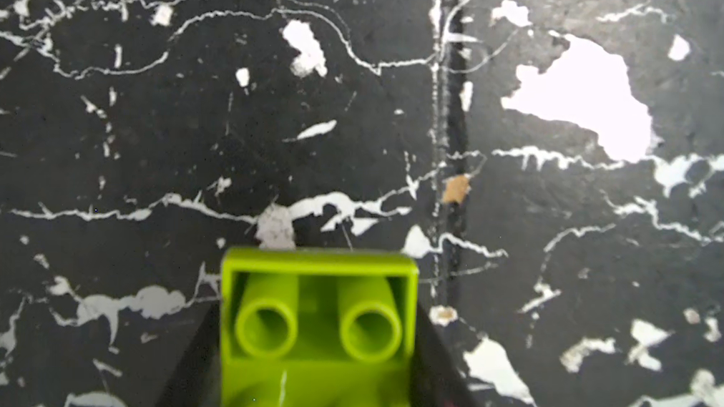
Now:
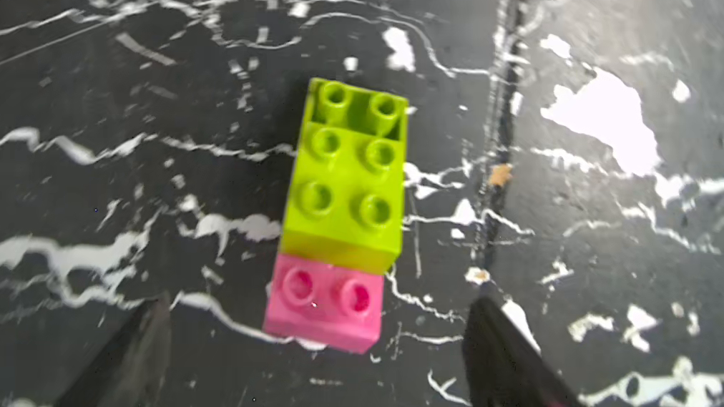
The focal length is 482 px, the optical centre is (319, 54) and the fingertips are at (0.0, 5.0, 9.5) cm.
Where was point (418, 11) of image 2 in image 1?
out of view
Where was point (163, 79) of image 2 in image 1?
out of view
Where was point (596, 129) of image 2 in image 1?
[573, 113]
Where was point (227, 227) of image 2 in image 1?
[116, 308]
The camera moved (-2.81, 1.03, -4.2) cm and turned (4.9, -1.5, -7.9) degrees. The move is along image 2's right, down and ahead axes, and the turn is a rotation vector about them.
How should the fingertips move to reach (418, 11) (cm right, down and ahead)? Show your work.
In image 1: out of view, so can't triangulate
Estimated depth: about 16.2 cm
Right of the camera = (x - centre x) * depth / focal length = (418 - 319) * 16.2 / 482 = 3.3 cm
Down from the camera = (y - centre y) * depth / focal length = (11 - 54) * 16.2 / 482 = -1.4 cm
From the fingertips = (right, down, depth) - fingertips = (3.3, -1.4, 16.2) - (0.0, 5.0, 9.5) = (3.3, -6.4, 6.7) cm
Between the fingers? no
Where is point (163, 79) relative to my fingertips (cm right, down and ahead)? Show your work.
In image 1: out of view, so can't triangulate
Estimated depth: about 16.4 cm
Right of the camera = (x - centre x) * depth / focal length = (163 - 319) * 16.4 / 482 = -5.3 cm
Down from the camera = (y - centre y) * depth / focal length = (79 - 54) * 16.4 / 482 = 0.9 cm
From the fingertips = (right, down, depth) - fingertips = (-5.3, 0.9, 16.4) - (0.0, 5.0, 9.5) = (-5.3, -4.1, 6.9) cm
Between the fingers? no
